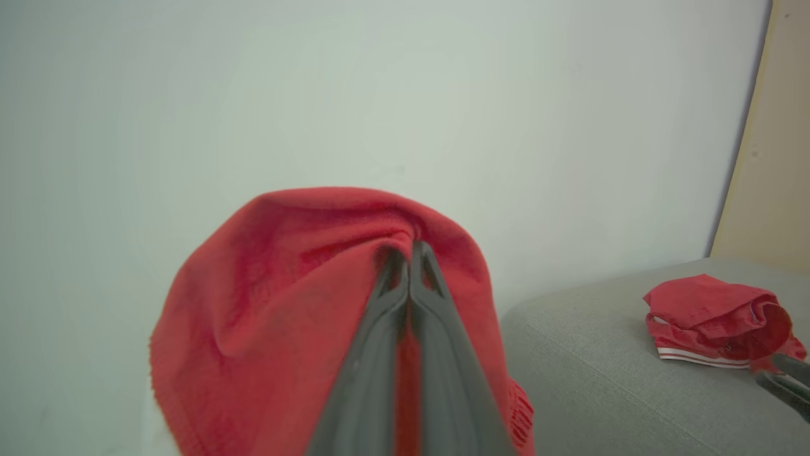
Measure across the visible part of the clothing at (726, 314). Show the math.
True size ≈ 12.3 cm
Edge pixels: (718, 367), (731, 283)
Apparent size = √((731 - 718)² + (367 - 283)²) = 85 px
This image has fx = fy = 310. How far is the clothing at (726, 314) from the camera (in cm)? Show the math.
Depth = focal length × true size / apparent size = 310 × 12.3 / 85 = 44.9 cm
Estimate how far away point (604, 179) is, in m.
0.840
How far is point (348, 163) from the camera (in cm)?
56.5
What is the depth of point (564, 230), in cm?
83.6
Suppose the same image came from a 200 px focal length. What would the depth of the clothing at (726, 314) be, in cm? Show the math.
Depth = focal length × true size / apparent size = 200 × 12.3 / 85 = 28.9 cm
